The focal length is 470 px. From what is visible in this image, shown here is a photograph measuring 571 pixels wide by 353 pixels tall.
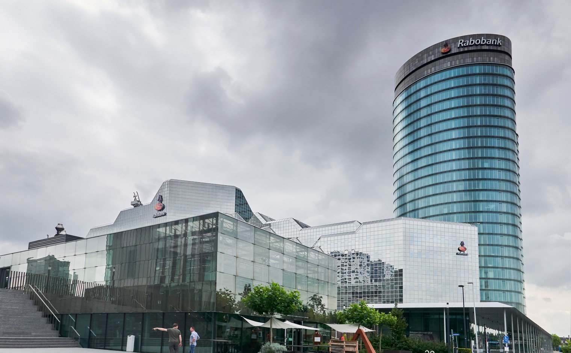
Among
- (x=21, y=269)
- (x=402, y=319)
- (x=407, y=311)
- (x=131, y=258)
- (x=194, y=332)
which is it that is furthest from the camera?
(x=407, y=311)

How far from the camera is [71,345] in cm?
3328

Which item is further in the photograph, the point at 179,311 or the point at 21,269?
the point at 21,269

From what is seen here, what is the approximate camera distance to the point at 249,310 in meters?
31.8

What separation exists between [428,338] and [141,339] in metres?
55.4

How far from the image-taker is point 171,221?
107ft

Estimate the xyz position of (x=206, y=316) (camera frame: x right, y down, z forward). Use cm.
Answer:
(-480, 854, 2878)

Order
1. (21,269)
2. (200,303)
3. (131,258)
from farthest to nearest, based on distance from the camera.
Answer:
1. (21,269)
2. (131,258)
3. (200,303)

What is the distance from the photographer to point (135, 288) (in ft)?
109

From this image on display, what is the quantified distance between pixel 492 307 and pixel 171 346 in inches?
2054

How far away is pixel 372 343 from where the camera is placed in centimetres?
4962

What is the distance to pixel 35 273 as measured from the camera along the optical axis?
4106cm

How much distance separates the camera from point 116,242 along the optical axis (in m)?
36.1

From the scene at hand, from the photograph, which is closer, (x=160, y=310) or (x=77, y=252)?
(x=160, y=310)

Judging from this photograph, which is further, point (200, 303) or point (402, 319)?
point (402, 319)

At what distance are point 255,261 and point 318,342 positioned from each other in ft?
23.9

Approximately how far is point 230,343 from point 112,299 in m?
10.4

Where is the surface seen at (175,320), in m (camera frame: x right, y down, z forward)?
(-7.00, 9.16, 29.94)

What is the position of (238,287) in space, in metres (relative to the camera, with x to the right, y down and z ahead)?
(-3.11, 7.35, 31.34)

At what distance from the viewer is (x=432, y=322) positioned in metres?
74.4

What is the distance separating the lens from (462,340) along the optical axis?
2950 inches

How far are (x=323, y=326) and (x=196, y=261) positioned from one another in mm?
16063

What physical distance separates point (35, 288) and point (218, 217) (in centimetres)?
1933
